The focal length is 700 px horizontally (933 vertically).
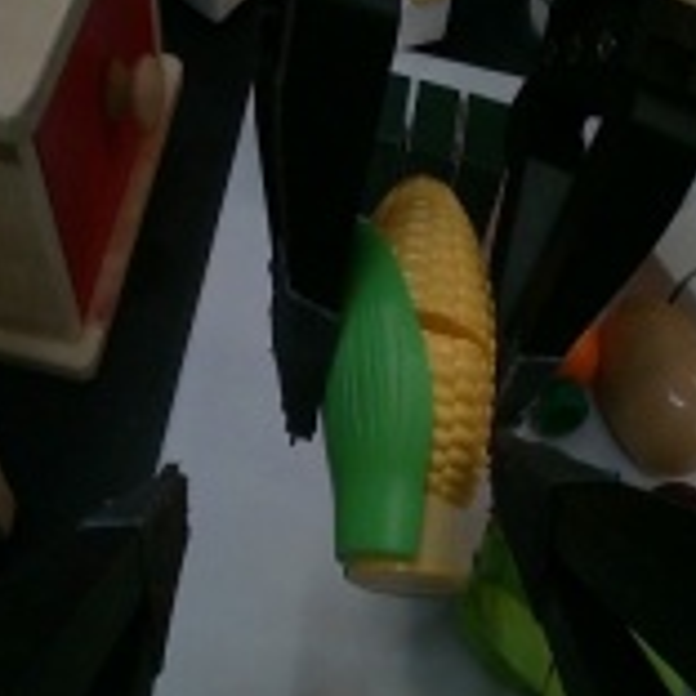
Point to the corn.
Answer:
[403,368]

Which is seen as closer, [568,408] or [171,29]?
[568,408]

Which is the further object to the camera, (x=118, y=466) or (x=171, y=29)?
(x=171, y=29)

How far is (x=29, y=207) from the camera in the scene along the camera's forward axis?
21.7 cm

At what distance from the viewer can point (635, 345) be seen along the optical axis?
0.847 ft

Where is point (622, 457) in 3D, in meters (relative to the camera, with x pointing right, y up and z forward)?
(0.106, -0.032, 0.271)

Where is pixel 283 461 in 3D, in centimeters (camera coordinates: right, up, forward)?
(-2.4, -3.2, 25.7)

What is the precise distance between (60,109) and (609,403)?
0.209 meters

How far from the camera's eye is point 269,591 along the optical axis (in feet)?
0.775

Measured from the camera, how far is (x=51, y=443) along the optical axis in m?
0.252

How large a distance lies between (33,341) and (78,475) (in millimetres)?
45

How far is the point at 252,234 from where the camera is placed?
301mm

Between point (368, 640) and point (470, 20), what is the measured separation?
0.843 feet

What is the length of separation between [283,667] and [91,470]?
87 millimetres

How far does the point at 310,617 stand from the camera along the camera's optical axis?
0.234 metres

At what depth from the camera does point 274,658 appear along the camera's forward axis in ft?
0.745

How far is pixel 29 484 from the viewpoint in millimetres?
244
